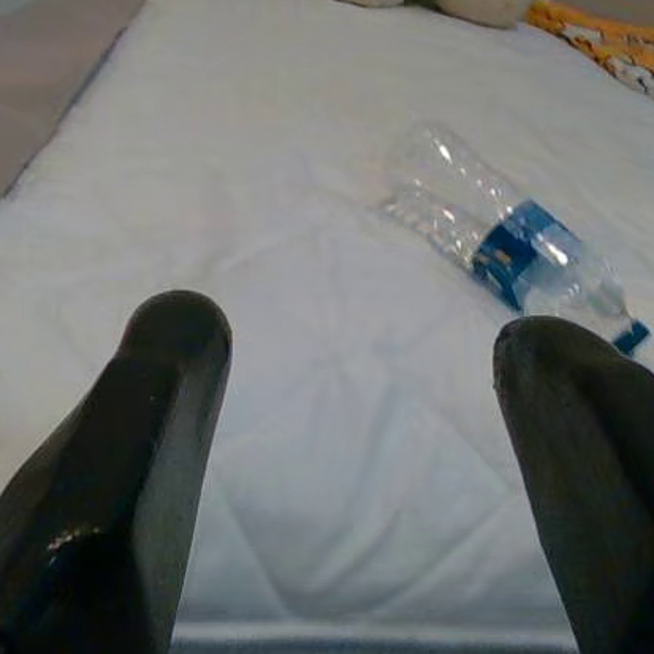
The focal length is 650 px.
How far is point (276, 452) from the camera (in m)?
0.31
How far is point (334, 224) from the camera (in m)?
0.48
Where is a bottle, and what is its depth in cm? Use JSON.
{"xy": [452, 197], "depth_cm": 51.9}
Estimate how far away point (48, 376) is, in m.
0.30
